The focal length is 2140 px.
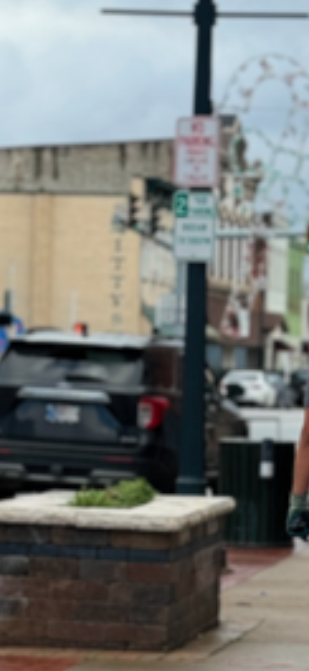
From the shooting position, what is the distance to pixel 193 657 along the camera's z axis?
10.5 metres

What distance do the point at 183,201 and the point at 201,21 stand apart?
55.0 inches

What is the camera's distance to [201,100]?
15.3m

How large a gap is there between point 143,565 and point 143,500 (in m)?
0.73

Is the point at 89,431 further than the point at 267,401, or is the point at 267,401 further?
the point at 267,401

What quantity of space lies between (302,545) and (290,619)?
6.01m

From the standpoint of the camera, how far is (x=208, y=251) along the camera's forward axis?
1513cm

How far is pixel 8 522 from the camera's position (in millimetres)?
10522

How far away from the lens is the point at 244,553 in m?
17.5

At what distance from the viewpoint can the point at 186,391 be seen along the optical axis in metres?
15.0

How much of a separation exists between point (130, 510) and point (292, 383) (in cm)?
5830

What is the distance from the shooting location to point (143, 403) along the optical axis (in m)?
18.6

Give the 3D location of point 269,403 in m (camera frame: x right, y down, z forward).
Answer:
(3.35, 1.98, 62.09)

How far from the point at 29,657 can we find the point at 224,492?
7547 mm

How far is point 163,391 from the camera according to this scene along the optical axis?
18894 mm

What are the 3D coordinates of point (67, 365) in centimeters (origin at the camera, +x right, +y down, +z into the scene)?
(-78, 27, 1912)

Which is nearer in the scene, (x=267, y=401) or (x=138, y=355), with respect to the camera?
(x=138, y=355)

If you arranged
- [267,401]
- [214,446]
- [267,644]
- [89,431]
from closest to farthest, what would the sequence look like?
[267,644] < [89,431] < [214,446] < [267,401]

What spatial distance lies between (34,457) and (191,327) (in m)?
4.35

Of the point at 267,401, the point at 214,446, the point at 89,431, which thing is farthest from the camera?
the point at 267,401

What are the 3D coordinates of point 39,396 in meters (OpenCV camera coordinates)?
(-1.02, 0.54, 19.00)

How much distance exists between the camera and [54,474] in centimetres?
1890
